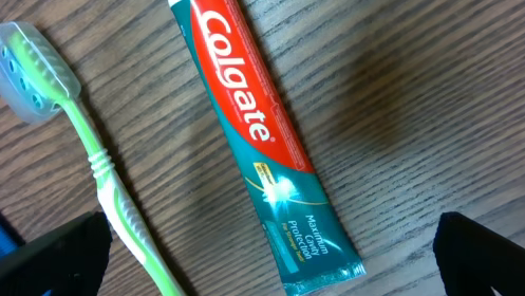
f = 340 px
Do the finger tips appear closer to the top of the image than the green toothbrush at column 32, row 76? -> no
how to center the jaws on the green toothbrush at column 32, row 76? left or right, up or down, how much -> left 8.9 centimeters, then up 2.8 centimeters
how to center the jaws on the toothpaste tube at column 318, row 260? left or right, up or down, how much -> right 2.0 centimeters, then down 4.0 centimeters
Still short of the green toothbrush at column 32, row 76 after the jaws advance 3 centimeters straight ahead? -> yes
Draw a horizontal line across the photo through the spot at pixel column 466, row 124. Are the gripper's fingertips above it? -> no
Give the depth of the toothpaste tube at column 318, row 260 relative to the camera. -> about 13.4 centimeters
